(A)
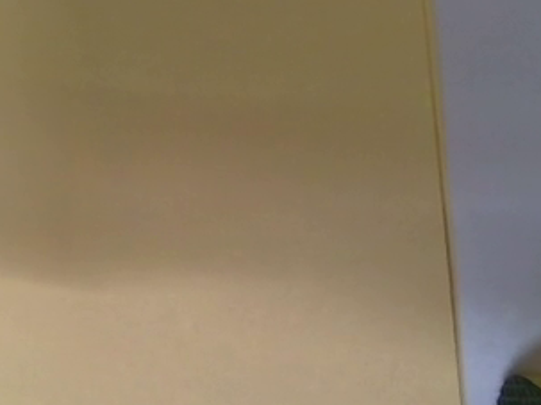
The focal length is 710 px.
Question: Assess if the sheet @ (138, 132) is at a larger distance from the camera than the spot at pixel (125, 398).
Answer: No.

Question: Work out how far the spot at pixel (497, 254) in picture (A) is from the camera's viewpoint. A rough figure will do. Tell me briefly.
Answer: About 89 millimetres.

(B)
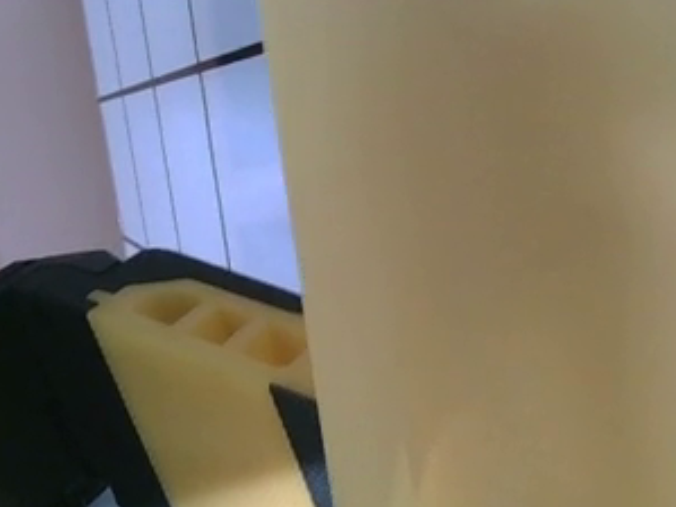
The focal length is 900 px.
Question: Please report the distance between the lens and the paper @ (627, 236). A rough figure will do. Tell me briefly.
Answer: Somewhere near 142 millimetres.

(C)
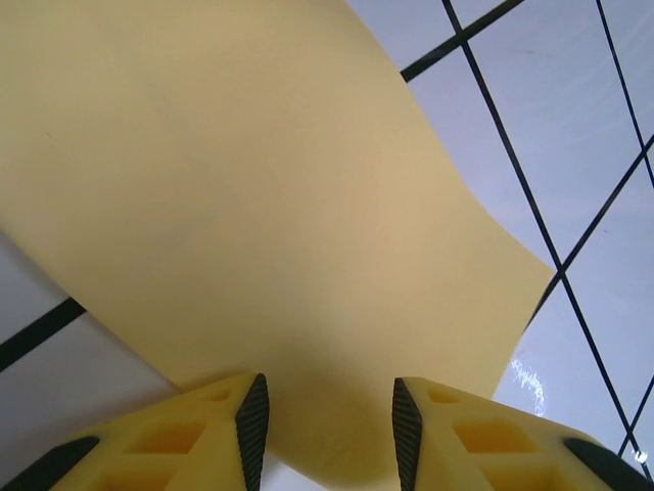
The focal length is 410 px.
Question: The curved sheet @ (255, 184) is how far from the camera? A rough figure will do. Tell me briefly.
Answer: About 96 millimetres.

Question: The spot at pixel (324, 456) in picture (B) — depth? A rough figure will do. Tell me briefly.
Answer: About 144 millimetres from the camera.

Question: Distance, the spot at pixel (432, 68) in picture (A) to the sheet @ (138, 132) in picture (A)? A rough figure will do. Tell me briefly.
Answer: It's about 39 millimetres.

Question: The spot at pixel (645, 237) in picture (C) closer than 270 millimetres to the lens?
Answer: Yes.

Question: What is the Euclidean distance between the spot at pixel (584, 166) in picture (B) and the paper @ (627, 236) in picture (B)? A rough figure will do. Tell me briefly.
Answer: Around 15 millimetres, point to point.

